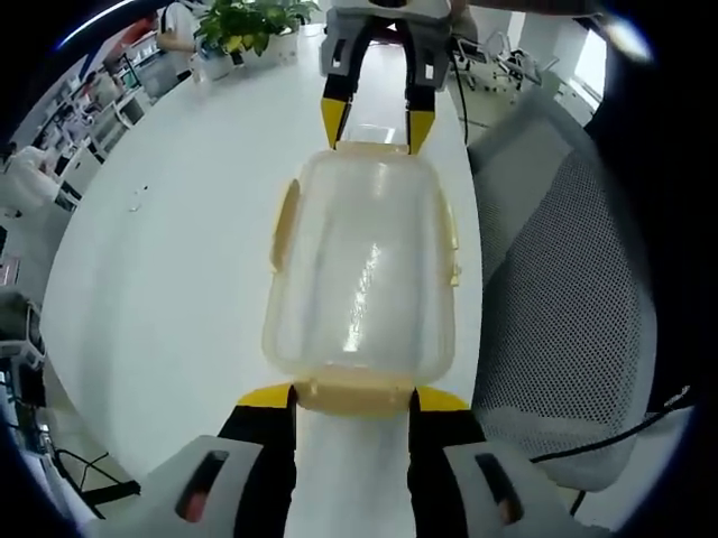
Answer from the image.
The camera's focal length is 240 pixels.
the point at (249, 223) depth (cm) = 26.8
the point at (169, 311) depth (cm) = 23.0
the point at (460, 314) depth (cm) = 22.6
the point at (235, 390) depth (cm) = 20.1
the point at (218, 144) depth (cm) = 33.9
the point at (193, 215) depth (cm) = 27.9
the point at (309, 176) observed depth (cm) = 17.8
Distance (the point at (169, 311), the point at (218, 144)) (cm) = 31.4
